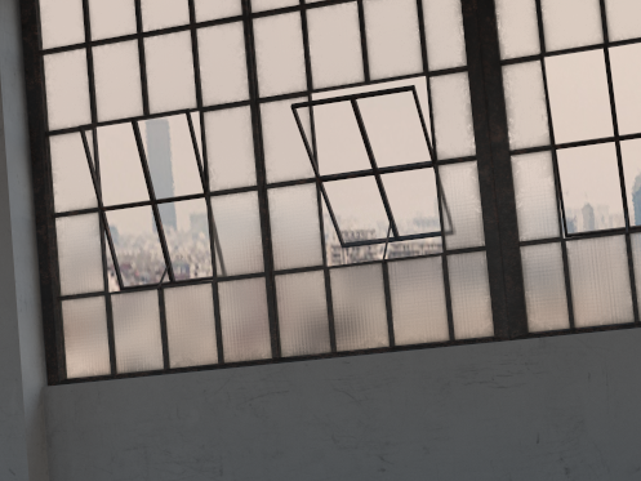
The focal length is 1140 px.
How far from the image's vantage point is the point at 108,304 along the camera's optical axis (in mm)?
6160

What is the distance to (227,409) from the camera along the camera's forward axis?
583 cm

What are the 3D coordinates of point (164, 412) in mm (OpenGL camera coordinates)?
(-801, -886, -5940)

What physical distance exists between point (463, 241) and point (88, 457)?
2.27 m

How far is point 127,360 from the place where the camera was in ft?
20.1

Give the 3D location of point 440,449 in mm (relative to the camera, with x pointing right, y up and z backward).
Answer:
(580, -1012, -5475)

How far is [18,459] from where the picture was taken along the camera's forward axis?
19.6 ft

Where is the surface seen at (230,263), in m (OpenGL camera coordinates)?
(-0.46, -0.12, -5.98)

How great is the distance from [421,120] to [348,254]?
21.9ft

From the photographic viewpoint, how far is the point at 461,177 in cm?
564

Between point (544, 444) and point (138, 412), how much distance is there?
2.11 meters

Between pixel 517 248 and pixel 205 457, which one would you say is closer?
pixel 517 248

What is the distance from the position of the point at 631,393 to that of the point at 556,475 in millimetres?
522

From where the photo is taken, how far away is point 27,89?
21.0 feet

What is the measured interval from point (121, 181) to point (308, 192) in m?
1.03

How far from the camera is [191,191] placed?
19.9ft

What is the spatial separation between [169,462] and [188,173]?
1497mm

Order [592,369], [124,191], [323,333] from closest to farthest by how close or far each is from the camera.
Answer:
[592,369]
[323,333]
[124,191]

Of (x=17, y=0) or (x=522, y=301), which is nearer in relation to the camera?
(x=522, y=301)

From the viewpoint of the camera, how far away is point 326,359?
569cm

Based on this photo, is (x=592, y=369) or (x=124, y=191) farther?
(x=124, y=191)

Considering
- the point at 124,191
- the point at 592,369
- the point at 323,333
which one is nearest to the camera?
the point at 592,369

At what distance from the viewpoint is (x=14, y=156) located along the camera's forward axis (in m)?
6.22
